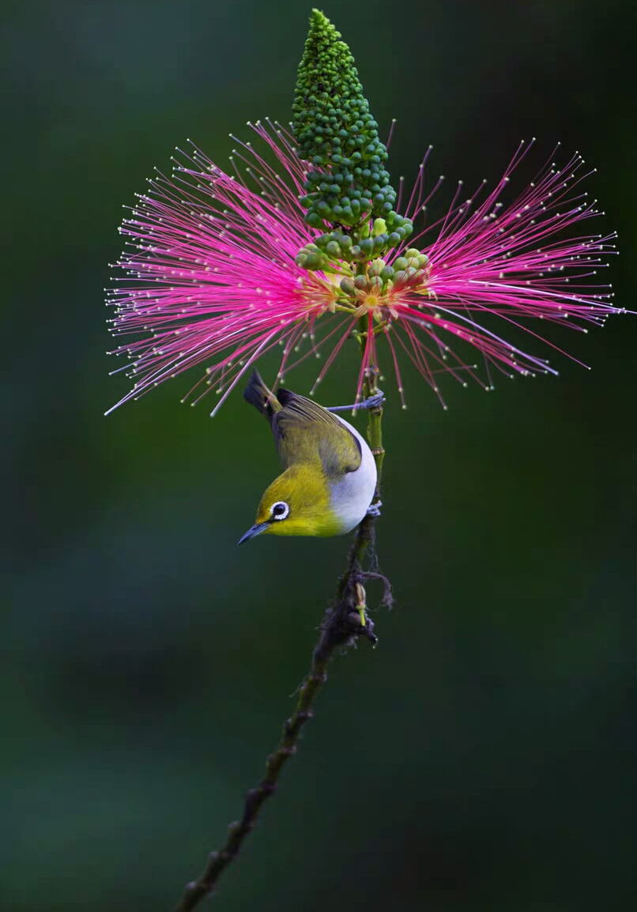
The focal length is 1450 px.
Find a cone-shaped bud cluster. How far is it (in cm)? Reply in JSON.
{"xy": [341, 152], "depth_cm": 50.8}
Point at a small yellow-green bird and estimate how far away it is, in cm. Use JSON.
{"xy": [312, 467], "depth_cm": 51.5}
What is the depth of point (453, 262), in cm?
55.6
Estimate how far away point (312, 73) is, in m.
0.504
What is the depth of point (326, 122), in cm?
50.3
